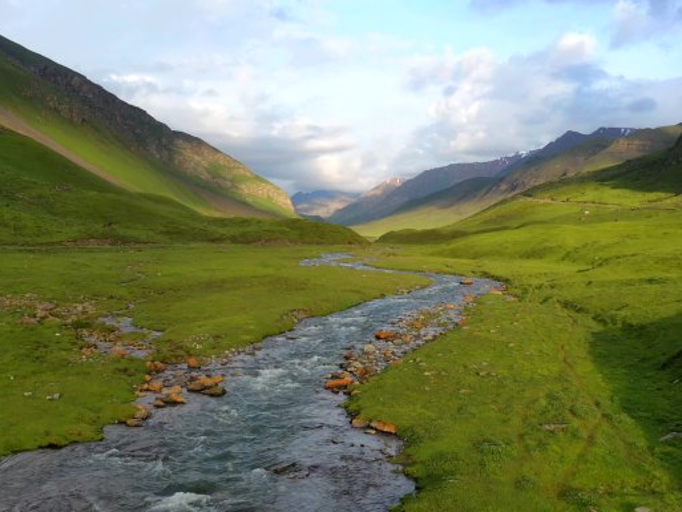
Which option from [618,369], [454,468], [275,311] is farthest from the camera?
[275,311]

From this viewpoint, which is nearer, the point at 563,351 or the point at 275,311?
the point at 563,351

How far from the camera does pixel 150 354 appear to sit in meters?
43.1

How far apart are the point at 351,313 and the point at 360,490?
41492 mm

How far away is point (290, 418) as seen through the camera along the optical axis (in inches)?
1228

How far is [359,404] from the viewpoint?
32.0 m

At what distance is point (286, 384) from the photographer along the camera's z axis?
37394 mm

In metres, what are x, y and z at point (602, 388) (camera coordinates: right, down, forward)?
(16.06, 8.16, 31.95)

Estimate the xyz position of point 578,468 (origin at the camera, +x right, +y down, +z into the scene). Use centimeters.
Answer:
(1015, 908, 2227)

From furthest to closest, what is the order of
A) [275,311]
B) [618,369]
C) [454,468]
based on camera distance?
1. [275,311]
2. [618,369]
3. [454,468]

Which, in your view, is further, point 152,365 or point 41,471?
point 152,365

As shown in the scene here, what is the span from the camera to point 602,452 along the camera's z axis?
23399mm

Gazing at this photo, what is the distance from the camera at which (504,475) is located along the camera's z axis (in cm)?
2219

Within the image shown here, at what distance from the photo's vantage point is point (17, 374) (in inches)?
1376

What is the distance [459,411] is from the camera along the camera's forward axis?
1158 inches

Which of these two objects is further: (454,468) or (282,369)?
(282,369)

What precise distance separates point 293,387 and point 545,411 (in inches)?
654

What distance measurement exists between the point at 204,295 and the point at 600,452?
5347cm

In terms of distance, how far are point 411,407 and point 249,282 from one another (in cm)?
5316

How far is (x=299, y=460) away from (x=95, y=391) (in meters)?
14.9

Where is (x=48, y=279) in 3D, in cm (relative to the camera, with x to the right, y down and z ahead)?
(-3708, 307, 7028)

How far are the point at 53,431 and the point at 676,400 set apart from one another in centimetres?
3309

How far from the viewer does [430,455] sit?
24862 mm
